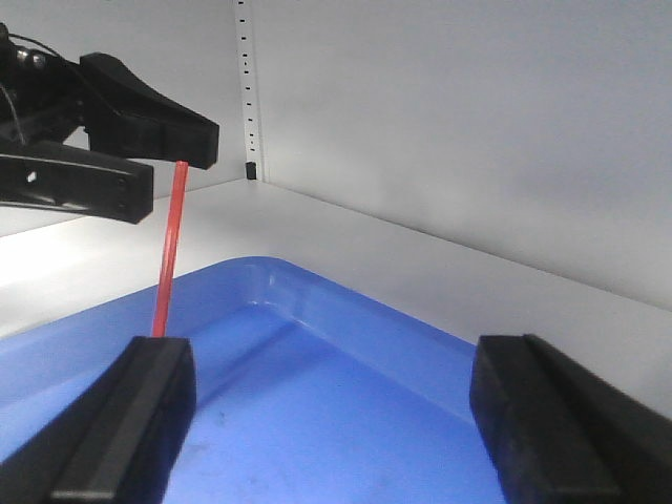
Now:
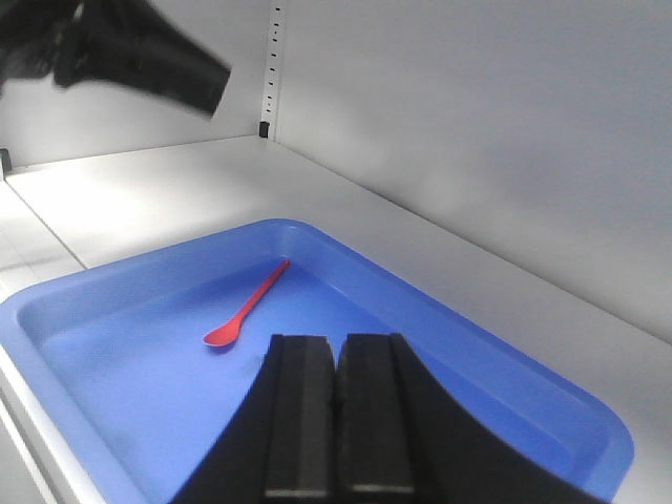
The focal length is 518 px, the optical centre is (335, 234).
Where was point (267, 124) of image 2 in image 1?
[253, 164]
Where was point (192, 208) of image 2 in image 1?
[157, 263]
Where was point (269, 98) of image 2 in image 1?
[251, 135]
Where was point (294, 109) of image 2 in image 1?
[278, 142]
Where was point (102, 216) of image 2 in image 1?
[47, 287]
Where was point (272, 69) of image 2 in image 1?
[249, 104]
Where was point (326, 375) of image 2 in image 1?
on the gripper
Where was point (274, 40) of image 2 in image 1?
[246, 72]
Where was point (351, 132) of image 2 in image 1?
[340, 155]
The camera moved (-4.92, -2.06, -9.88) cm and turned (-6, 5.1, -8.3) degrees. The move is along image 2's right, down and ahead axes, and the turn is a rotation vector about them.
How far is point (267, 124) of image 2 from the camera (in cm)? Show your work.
In image 1: (253, 164)
Lens distortion: small
Without the rotation = (253, 164) rotated by (6, -5.1, 8.3) degrees = (218, 91)
Shift in x = 218 - 267 = -49 px
Pixels from centre = 218 - 335 = -117 px
Depth = (focal length * move right - pixels from centre * move ahead) / shift = (518 * (-4.92) - (-117) * (-9.88)) / (-49) = (-2548.56 - 1155.96) / (-49) = -3704.52 / (-49) = 75.6 cm
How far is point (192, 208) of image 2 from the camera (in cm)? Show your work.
In image 1: (157, 263)
Lens distortion: small
Without the rotation = (157, 263) rotated by (6, -5.1, 8.3) degrees = (105, 178)
Shift in x = 105 - 192 = -87 px
Pixels from centre = 105 - 335 = -230 px
Depth = (focal length * move right - pixels from centre * move ahead) / shift = (518 * (-4.92) - (-230) * (-9.88)) / (-87) = (-2548.56 - 2272.4) / (-87) = -4820.96 / (-87) = 55.4 cm
